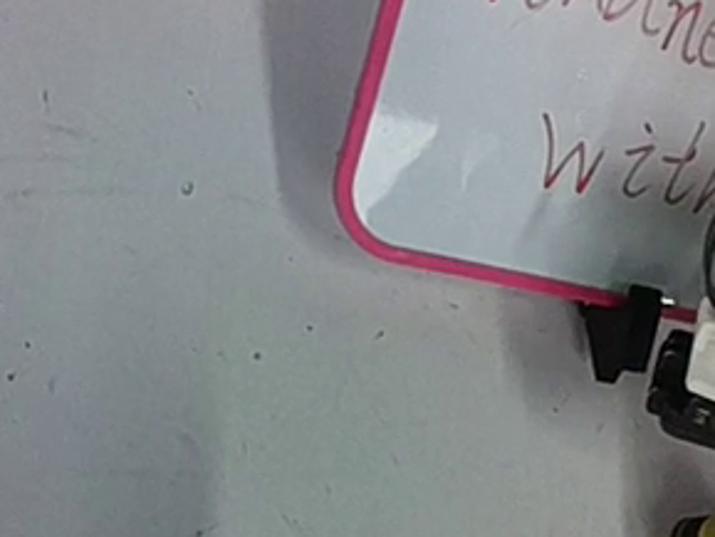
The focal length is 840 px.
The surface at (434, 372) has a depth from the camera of 11 in.
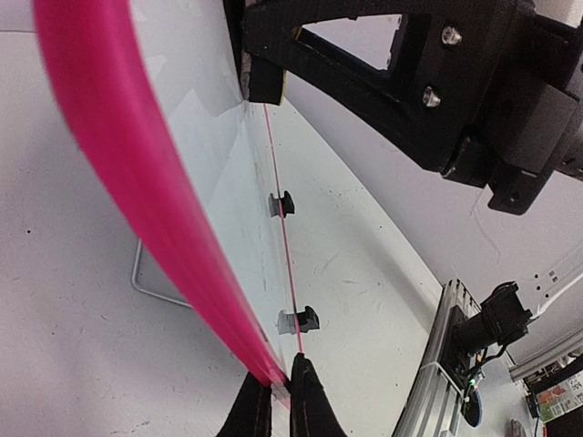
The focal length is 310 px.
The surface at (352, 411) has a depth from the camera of 10 in.
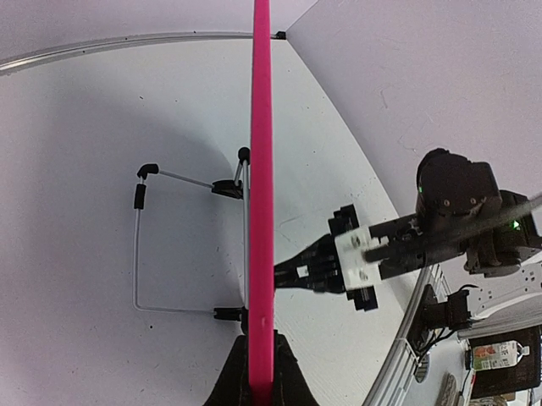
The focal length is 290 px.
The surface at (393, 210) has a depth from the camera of 27 in.
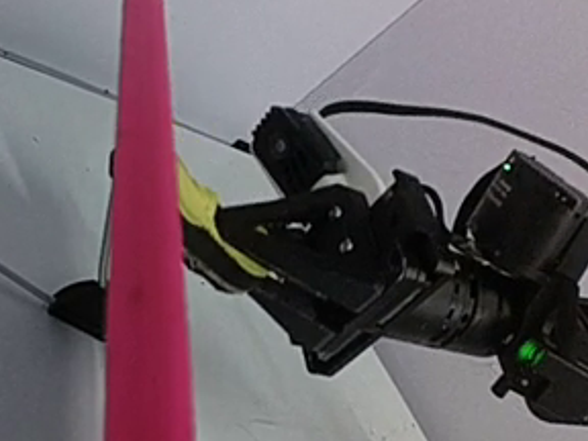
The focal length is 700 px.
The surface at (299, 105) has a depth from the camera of 39 in.
